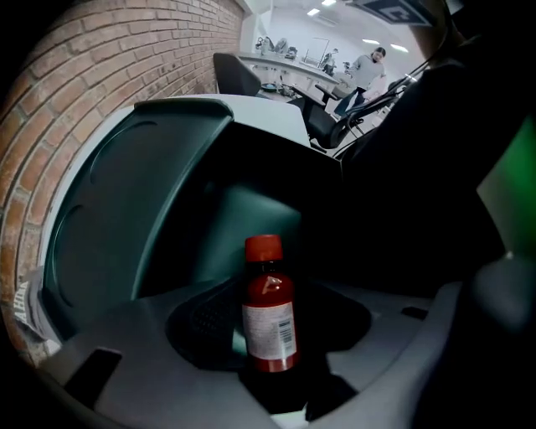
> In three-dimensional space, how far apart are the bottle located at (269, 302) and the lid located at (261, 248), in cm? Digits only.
3.6
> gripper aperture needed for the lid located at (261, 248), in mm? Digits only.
18
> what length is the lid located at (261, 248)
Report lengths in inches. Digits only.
1.0
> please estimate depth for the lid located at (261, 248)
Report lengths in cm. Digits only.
8.4
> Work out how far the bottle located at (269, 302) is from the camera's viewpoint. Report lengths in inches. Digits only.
2.8
